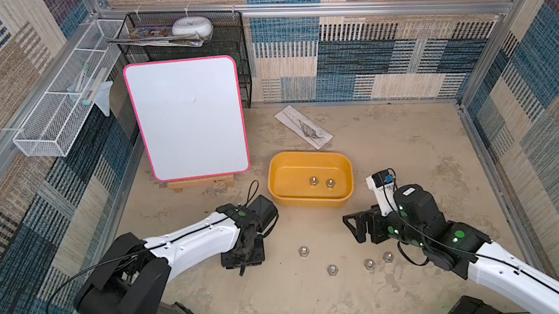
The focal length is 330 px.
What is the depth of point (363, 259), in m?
0.870
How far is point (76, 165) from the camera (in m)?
0.861
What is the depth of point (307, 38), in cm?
106.3
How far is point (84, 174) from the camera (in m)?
0.896
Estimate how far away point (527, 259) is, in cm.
88.7
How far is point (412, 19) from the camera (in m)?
1.017
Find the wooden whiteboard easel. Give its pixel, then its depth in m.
(180, 186), 0.991 m
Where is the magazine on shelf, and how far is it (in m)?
(151, 35), 0.931 m
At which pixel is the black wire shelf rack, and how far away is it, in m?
(228, 23), 0.926 m
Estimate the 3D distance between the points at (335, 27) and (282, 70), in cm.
23.6
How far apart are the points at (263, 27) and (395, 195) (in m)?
0.660
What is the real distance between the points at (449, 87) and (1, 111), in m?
1.291
